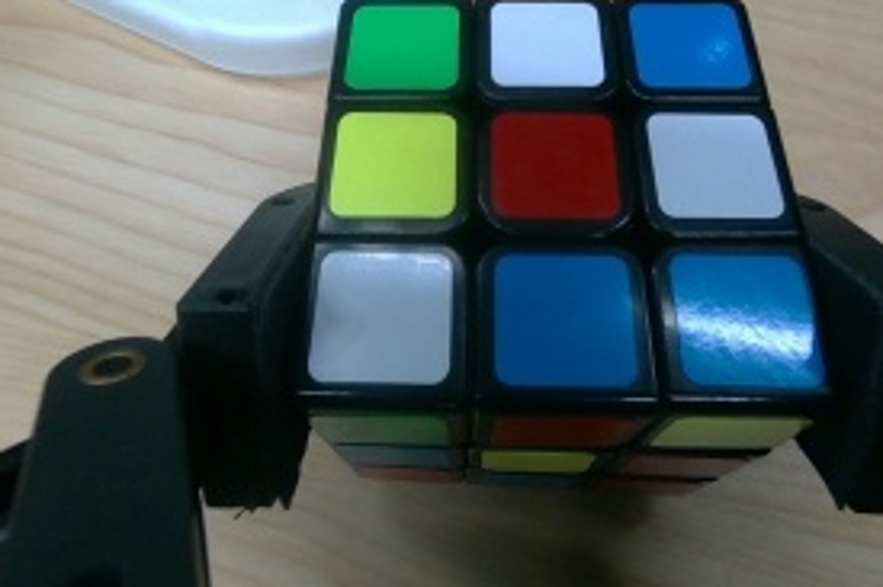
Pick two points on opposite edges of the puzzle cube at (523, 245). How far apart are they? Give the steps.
True span ≈ 5.5 cm
Edges: (316, 245), (804, 245)
Apparent span = 804 - 316 = 488 px
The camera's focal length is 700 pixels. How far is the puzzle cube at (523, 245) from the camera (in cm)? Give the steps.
Distance = focal length · true span / apparent span = 700 · 5.5 / 488 = 7.9 cm
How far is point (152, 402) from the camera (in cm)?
6.2
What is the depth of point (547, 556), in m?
0.119
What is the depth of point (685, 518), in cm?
12.2
